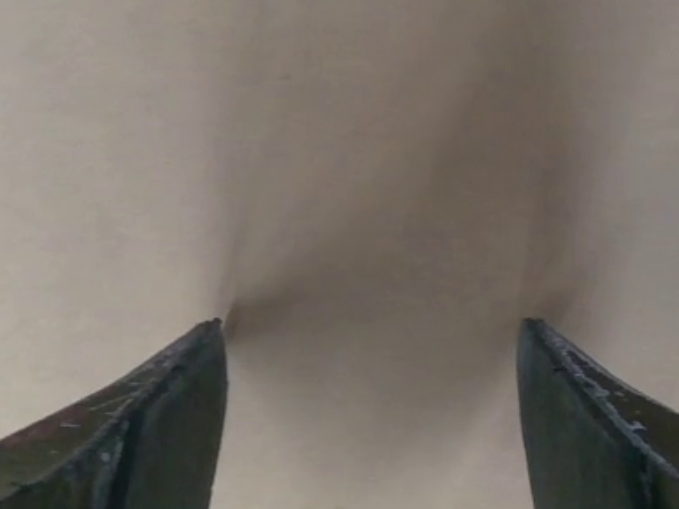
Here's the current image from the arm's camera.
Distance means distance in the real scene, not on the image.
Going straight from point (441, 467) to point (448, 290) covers 0.043 metres.
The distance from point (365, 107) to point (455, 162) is 0.020 metres.
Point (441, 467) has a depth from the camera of 0.168 metres.
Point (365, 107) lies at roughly 0.139 metres from the camera.
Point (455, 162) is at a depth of 0.141 metres.
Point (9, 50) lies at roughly 0.142 metres from the camera.
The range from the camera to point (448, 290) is 0.152 metres.
